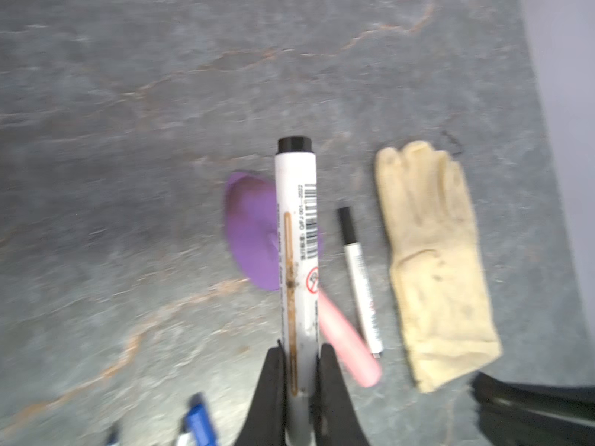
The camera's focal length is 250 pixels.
What's the depth to the point at (x=65, y=316), in centimeters?
Answer:
Roughly 17.1 cm.
Which is the far one, the point at (x=124, y=233) or the point at (x=575, y=397)?
Answer:
The point at (x=124, y=233) is further away.
Based on this photo, what's the distance between the point at (x=575, y=397) and the point at (x=328, y=109), in centimeters?
Answer:
Straight line: 25.4 cm.
Depth reading at the point at (x=193, y=392), in centimeters?
Answer:
The point at (x=193, y=392) sits about 19.4 cm away.
In the actual world, the point at (x=83, y=254) is how far from the point at (x=124, y=233), in centimeters?
Answer:
Best guess: 2.8 cm.
How much distance separates the camera from the point at (x=328, y=109), in centimeters?
Answer:
The camera is 26.3 cm from the point at (x=328, y=109).
How far back from the lens is the point at (x=83, y=254), in centimeters?
Answer:
Roughly 17.8 cm from the viewpoint.
